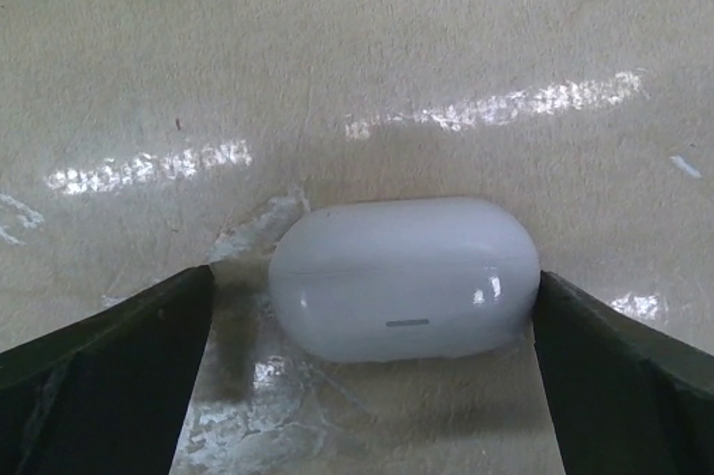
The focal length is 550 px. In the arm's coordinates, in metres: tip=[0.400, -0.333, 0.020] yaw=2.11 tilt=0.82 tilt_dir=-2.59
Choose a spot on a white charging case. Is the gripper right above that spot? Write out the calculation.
White charging case: pixel (408, 278)
Going straight down, the gripper lands at: (369, 281)
Gap right in the image ≈ 0.010 m
Gap up in the image ≈ 0.005 m
Image right, in the arm's axes = (cos(yaw), sin(yaw)) = (cos(2.11), sin(2.11)) = (-0.513, 0.858)
Image up, in the arm's axes = (-sin(yaw), cos(yaw)) = (-0.858, -0.513)
Move = gap right × image right + gap up × image up = 0.010 × (-0.513, 0.858) + 0.005 × (-0.858, -0.513) = (-0.009, 0.006) m
Goal = tip + move = (0.400, -0.333) + (-0.009, 0.006) = (0.391, -0.327) m
Length of the move = √((-0.009)² + 0.006²) = 0.011 m
Lined up (within 0.02 m)? 0.011 < 0.02, so yes
